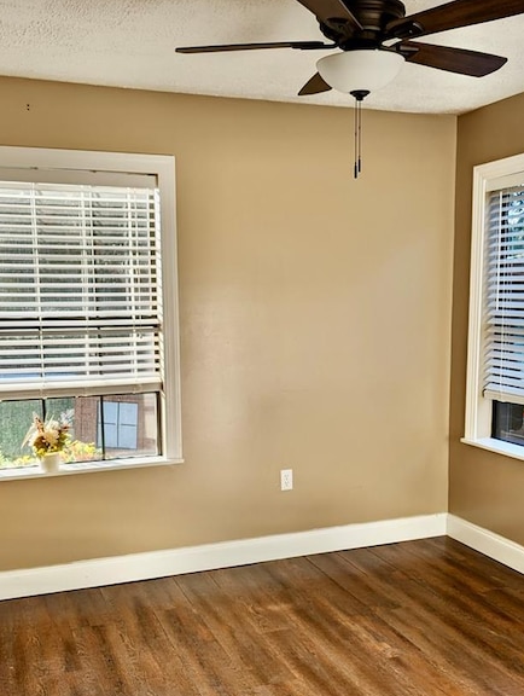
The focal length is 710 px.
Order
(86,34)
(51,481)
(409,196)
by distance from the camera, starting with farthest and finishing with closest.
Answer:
(409,196), (51,481), (86,34)

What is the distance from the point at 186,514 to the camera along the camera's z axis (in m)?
3.78

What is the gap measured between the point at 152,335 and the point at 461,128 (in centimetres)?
216

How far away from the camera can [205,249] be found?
3737 mm

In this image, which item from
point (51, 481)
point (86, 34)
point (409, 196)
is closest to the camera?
point (86, 34)

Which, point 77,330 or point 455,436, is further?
point 455,436

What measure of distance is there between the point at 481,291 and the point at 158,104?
6.59 feet

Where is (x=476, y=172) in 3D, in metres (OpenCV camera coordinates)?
(1.20, -0.98, 4.04)

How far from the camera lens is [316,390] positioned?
4.02m

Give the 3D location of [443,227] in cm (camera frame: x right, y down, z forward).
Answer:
(108, -71, 425)

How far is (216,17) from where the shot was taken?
2681 millimetres

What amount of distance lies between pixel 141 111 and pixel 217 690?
2.68 meters

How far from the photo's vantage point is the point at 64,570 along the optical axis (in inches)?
140

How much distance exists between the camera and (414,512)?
4293mm

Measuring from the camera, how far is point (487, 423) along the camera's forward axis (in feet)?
13.5

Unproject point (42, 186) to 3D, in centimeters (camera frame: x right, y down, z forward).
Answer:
(-104, -76, 345)

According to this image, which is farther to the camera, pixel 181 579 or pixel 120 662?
pixel 181 579

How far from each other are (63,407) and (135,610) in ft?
3.49

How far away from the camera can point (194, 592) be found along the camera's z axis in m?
3.55

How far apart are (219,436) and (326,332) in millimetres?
841

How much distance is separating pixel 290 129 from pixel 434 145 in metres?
0.91

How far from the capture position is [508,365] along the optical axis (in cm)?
387

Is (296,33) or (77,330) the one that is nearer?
(296,33)
